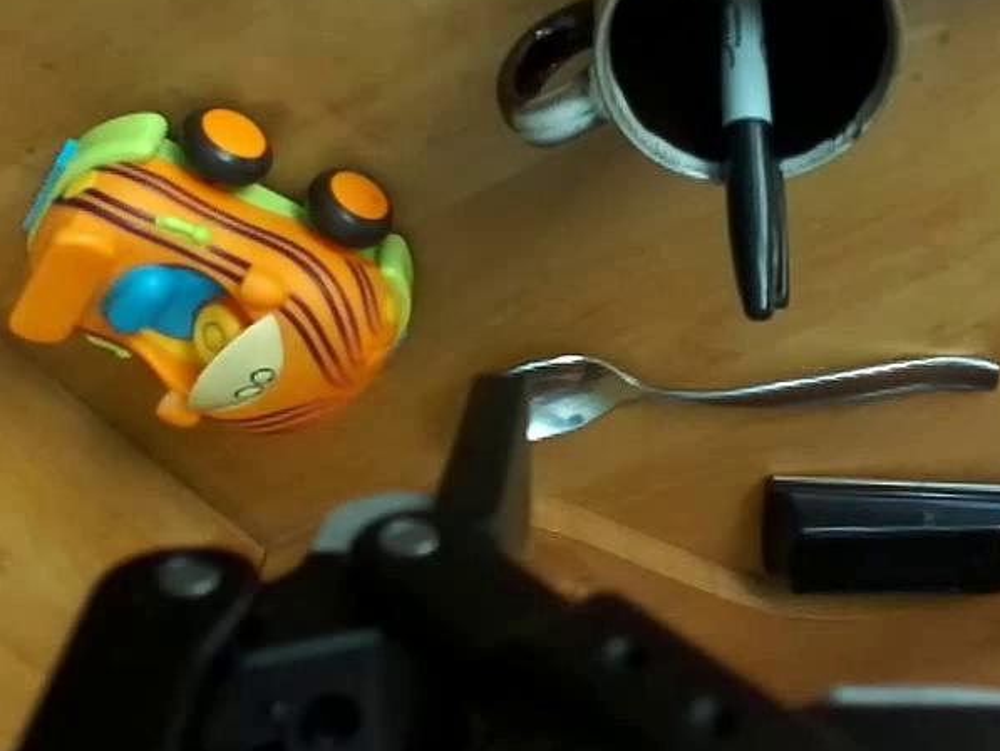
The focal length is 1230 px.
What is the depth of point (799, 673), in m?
0.578
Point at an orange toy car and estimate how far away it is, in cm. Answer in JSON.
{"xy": [238, 287], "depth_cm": 37.5}
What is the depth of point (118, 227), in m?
0.365
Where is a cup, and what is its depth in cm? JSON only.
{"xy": [610, 64], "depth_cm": 29.7}
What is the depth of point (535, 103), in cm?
30.8
